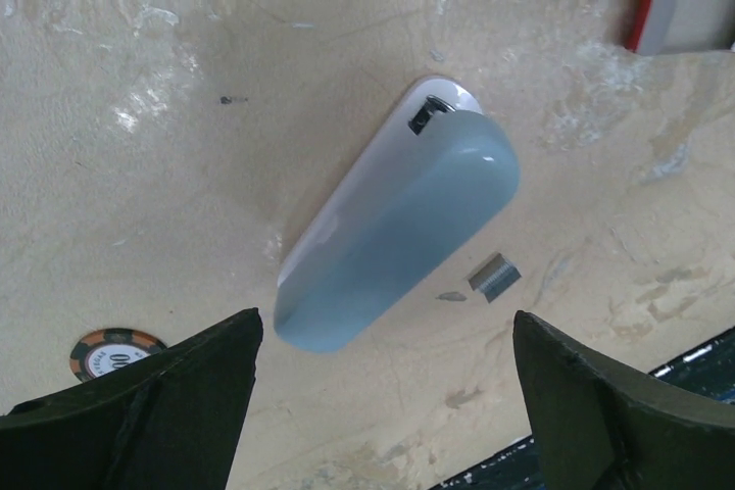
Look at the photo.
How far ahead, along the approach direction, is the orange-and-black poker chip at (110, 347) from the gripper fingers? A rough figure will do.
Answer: Roughly 1 centimetre ahead of the tips.
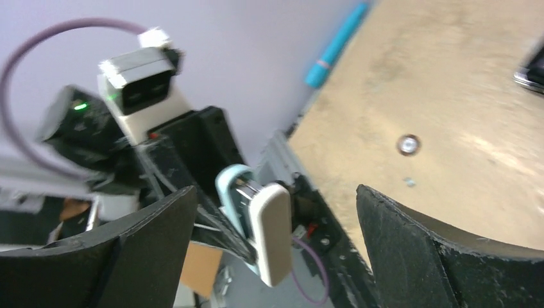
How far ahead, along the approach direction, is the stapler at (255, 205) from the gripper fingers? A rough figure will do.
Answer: Roughly 2 centimetres ahead of the tips.
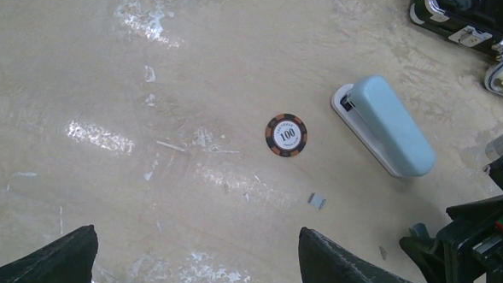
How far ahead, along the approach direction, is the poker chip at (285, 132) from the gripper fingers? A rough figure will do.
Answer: Roughly 17 centimetres ahead of the tips.
